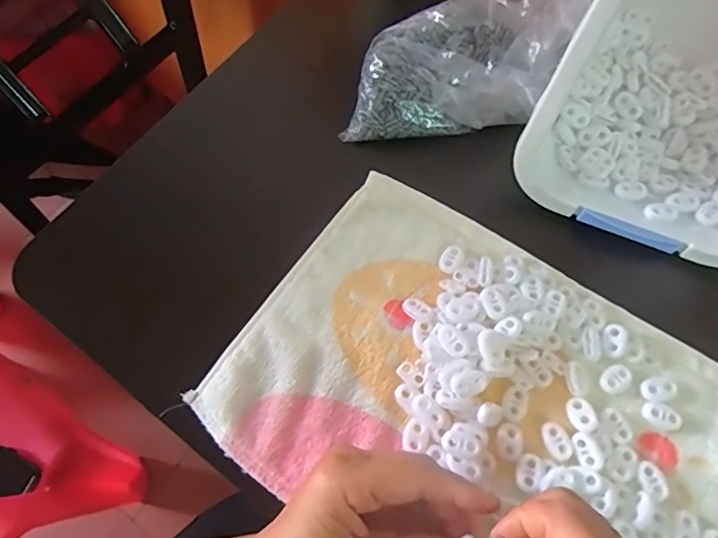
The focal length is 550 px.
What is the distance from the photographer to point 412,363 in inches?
14.52

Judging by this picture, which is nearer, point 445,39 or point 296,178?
point 445,39

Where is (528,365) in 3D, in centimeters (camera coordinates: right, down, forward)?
(10.7, 6.2, 37.6)

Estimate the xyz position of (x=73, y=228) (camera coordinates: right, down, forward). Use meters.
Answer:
(-0.217, -0.031, 0.391)

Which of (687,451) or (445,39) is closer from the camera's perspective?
(687,451)

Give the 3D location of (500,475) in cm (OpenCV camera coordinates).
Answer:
(8.2, 12.3, 34.9)

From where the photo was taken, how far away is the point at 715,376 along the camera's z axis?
15.49 inches

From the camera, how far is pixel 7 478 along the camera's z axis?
0.695 m

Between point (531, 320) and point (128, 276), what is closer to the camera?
point (531, 320)

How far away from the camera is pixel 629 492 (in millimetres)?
353

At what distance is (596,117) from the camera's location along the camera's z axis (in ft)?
1.426

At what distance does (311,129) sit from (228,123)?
93 mm

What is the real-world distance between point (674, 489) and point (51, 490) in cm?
71.1

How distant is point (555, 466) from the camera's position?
352 millimetres

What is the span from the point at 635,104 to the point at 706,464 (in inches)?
9.91

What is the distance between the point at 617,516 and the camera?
1.134ft

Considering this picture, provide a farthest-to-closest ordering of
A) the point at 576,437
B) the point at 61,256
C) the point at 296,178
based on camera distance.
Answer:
the point at 296,178, the point at 61,256, the point at 576,437

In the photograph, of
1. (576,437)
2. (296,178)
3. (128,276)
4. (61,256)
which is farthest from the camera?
(296,178)

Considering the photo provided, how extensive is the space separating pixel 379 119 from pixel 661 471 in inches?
11.79

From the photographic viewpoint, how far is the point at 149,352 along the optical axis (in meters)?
0.500

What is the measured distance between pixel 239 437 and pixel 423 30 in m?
0.337

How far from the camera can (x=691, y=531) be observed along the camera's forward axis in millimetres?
349

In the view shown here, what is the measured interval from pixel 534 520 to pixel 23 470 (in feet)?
2.311
